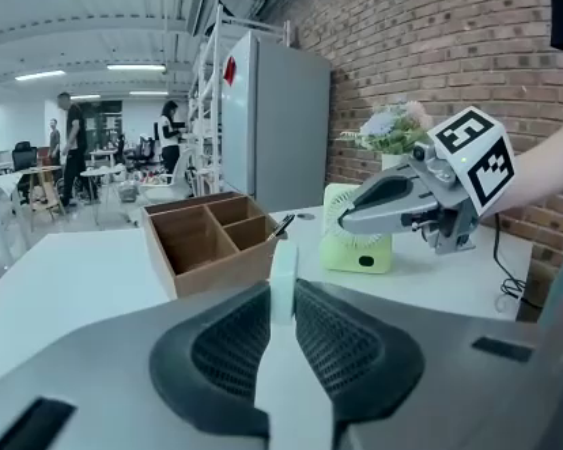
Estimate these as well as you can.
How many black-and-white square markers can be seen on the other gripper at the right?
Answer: Two
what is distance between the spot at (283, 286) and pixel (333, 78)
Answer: 56 inches
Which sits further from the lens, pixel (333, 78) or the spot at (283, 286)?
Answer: pixel (333, 78)
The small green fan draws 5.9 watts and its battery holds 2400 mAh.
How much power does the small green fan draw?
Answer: 5.9 watts
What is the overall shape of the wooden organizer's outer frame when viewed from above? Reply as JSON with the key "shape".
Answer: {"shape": "rectangular"}
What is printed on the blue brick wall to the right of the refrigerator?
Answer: The brick wall is brown, not blue, and no print is visible on it.
